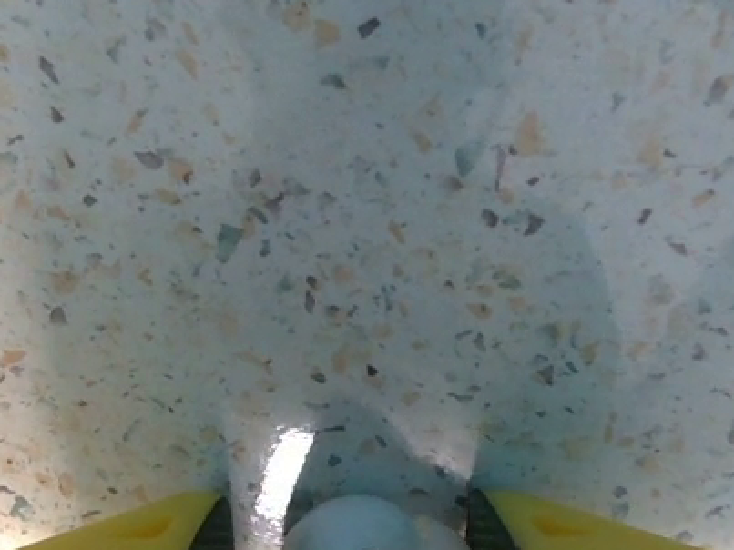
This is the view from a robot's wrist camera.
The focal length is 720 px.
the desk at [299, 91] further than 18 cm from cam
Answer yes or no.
no
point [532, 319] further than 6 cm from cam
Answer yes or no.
yes
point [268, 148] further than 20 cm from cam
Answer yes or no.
no
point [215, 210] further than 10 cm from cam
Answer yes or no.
no
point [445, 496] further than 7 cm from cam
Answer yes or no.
yes
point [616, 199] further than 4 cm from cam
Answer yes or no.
yes
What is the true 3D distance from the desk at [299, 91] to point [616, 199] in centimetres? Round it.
4 cm
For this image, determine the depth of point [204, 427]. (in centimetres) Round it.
9 cm
